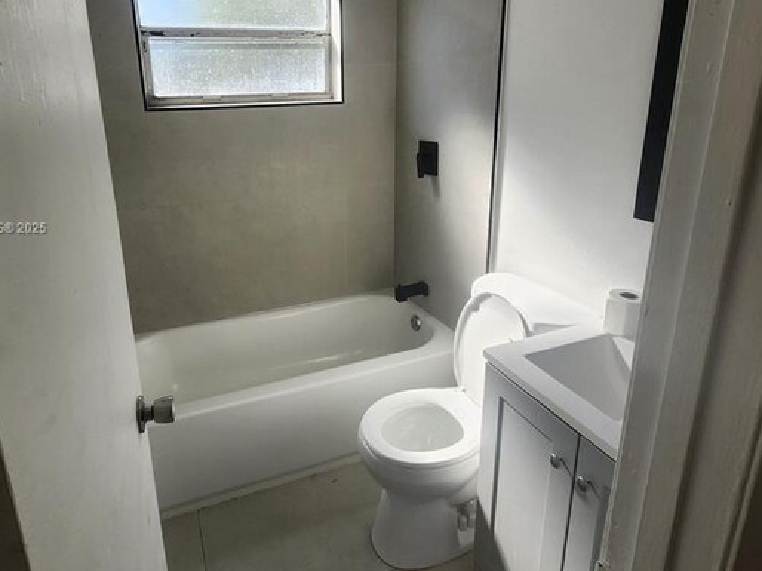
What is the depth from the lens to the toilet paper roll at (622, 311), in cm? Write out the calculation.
Edge pixels: (622, 289), (622, 338)
Physical size across the view ≈ 13.5 cm
Apparent size = 338 - 289 = 49 px
Focal length ≈ 500 px
Distance = focal length * physical size / apparent size = 500 * 13.5 / 49 = 137.8 cm
